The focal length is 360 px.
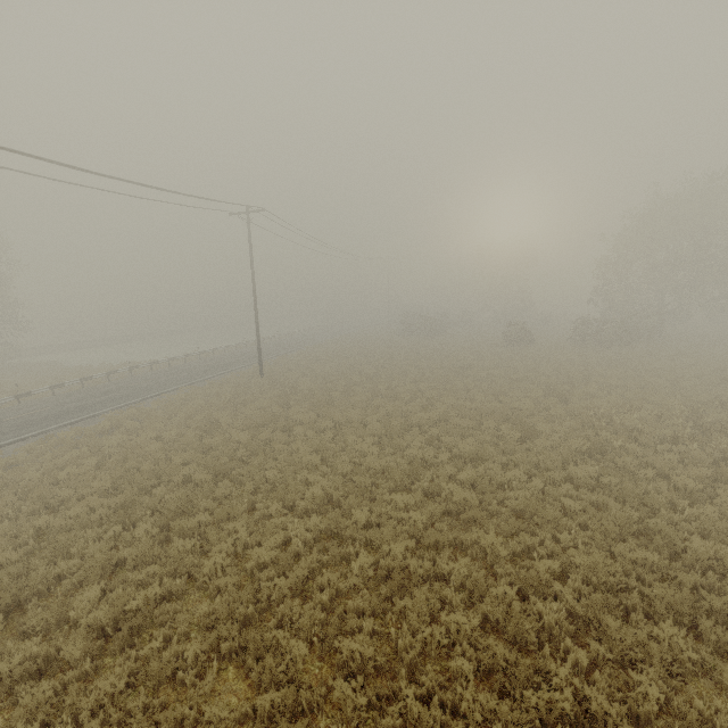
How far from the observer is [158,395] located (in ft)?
78.7

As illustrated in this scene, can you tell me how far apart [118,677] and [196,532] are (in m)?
3.02

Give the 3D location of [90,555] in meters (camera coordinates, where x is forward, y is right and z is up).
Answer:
(8.69, -6.53, -4.57)

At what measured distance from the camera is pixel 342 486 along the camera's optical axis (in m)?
10.9

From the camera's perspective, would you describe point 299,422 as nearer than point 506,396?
Yes

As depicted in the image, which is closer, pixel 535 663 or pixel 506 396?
pixel 535 663

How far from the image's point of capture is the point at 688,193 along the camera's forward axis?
3284cm

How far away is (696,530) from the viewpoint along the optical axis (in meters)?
8.67

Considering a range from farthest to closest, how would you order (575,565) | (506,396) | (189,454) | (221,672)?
(506,396), (189,454), (575,565), (221,672)

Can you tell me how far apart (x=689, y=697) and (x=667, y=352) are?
107ft

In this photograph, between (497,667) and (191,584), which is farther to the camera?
(191,584)

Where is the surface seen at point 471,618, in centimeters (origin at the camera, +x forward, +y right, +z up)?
(618, 182, -431)

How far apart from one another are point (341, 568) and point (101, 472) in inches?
371

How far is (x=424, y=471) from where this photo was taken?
11.8 m

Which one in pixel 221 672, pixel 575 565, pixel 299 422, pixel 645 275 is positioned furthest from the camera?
pixel 645 275

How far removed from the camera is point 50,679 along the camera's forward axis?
238 inches

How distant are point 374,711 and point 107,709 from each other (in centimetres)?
401

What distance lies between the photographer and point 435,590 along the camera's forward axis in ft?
23.8

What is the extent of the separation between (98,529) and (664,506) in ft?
48.4

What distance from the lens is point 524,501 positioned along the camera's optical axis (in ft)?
31.6

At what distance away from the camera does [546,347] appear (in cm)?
3388

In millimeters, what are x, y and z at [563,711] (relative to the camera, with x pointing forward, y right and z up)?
(4922, 2699, -4699)

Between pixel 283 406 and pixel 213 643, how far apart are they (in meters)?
14.6
